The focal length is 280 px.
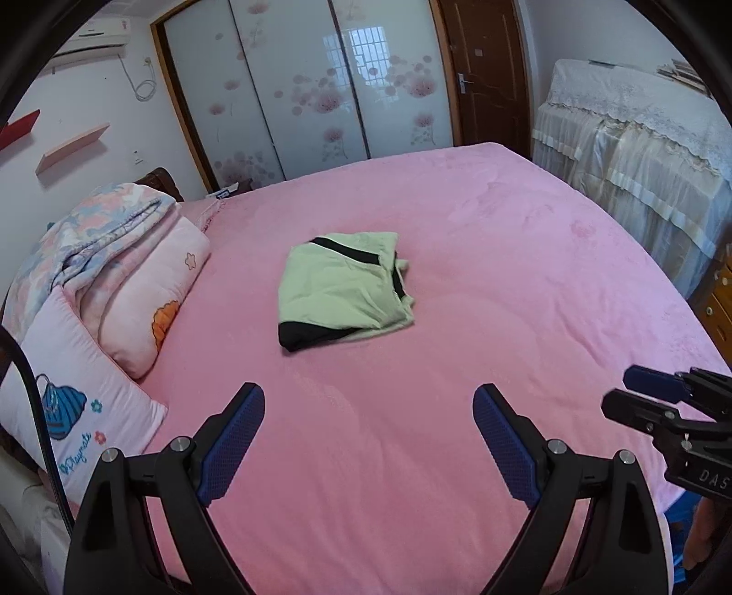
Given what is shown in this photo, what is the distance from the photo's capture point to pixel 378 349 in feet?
1.64

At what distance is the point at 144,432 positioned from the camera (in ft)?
1.42

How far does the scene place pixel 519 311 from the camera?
19.22 inches

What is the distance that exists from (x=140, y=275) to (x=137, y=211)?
21.4 cm

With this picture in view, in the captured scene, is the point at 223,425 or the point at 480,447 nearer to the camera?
the point at 223,425

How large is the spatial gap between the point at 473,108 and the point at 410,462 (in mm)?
2951

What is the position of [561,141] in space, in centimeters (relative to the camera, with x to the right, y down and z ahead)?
(122.5, -104.6, 117.9)

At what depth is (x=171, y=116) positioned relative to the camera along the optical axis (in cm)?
139.6

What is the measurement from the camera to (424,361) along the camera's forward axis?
46.3cm

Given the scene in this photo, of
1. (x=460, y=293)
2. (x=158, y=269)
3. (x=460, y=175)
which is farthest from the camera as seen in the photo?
(x=460, y=175)

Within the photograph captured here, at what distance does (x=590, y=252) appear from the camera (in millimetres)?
547

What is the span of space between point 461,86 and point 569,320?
2.64m

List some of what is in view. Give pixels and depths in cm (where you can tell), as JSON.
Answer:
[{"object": "orange flower", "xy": [163, 322], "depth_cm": 66.3}, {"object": "dark wooden door", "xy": [485, 68]}, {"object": "pink bed cover", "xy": [526, 256], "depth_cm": 59.2}, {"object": "folded floral blanket", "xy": [91, 228]}]

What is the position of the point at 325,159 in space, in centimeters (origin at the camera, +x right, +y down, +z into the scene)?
(-29.9, -117.1, 195.9)

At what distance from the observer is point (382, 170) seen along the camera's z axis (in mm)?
1219

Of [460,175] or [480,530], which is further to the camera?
[460,175]

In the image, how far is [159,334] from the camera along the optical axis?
2.092 ft

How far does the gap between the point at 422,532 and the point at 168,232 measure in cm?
104.7
